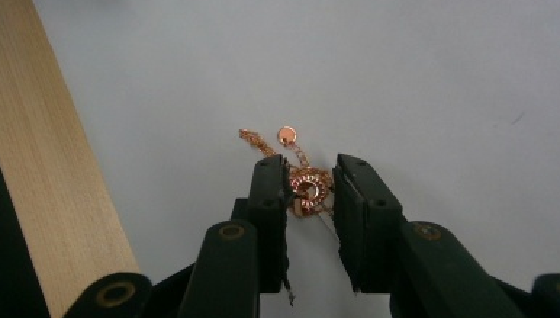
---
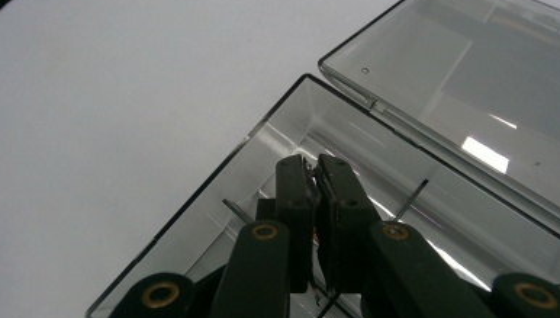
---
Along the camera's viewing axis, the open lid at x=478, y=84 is 16 centimetres out.
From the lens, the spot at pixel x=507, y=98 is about 16 centimetres away.
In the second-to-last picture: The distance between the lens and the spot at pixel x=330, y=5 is 13 centimetres.
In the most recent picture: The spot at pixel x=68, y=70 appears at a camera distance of 22 centimetres.
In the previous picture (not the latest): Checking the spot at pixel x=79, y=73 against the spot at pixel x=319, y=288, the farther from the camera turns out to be the spot at pixel x=79, y=73.
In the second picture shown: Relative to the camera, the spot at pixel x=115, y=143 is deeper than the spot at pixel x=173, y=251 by 5 centimetres.
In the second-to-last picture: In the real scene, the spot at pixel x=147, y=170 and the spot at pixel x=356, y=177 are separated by 9 centimetres, point to point.
